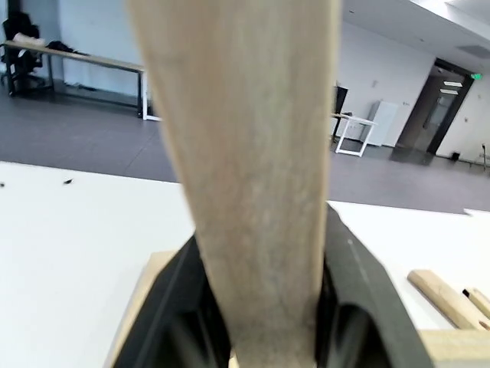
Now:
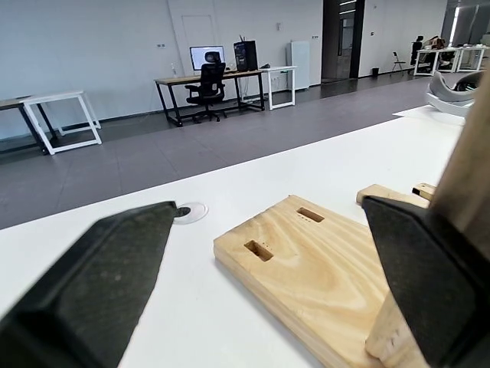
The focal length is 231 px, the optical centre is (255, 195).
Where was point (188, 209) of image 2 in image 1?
hidden
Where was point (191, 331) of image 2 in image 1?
hidden
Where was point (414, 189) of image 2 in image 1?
[465, 290]
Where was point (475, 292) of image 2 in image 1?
on the gripper
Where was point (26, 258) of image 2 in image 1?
[138, 204]
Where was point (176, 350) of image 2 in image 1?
hidden
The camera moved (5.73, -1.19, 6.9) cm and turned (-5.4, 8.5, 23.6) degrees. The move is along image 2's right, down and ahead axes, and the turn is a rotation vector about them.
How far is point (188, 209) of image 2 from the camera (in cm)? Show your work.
Match in image 1: hidden, so can't triangulate
Depth: about 37.5 cm
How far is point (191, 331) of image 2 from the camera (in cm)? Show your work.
Match in image 1: hidden, so can't triangulate
Depth: about 20.6 cm
